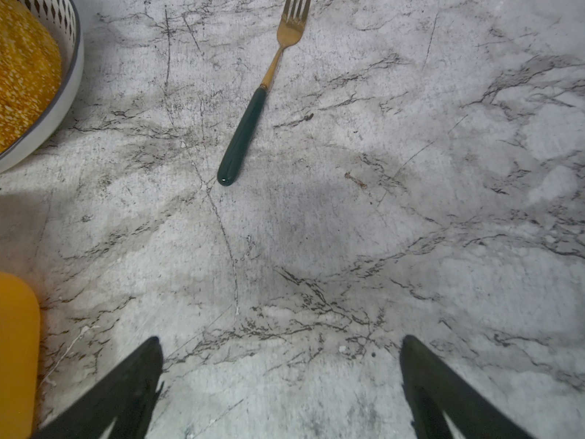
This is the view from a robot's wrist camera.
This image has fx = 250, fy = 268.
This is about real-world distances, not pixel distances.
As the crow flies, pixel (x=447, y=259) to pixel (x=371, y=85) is fourteen centimetres.
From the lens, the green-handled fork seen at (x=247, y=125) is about twenty centimetres away.
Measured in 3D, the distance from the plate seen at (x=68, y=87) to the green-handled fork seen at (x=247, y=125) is fourteen centimetres.
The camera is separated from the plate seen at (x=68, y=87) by eighteen centimetres.
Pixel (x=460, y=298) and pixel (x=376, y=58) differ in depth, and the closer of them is pixel (x=460, y=298).
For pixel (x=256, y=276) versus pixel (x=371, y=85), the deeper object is pixel (x=371, y=85).
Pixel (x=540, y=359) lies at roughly sixteen centimetres from the camera.
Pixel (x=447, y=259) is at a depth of eighteen centimetres.
